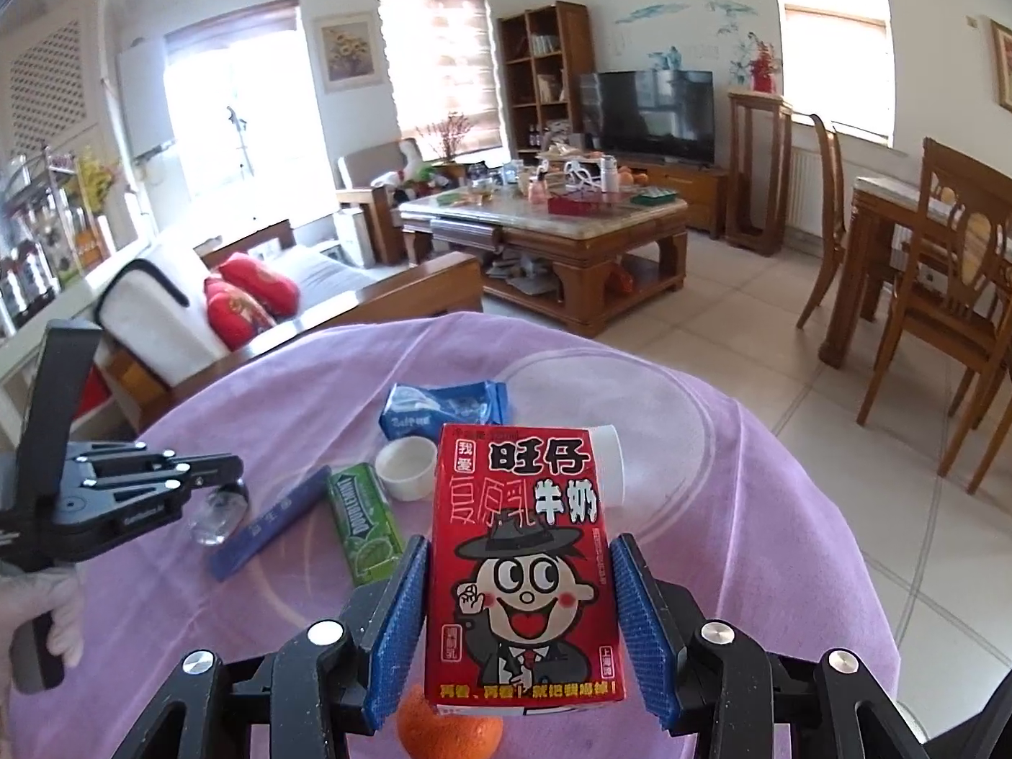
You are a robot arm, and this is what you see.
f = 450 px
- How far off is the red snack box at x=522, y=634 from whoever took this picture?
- ~4.0 inches
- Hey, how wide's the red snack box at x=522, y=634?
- ~1.9 inches
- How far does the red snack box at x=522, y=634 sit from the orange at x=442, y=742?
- ~2.2 inches
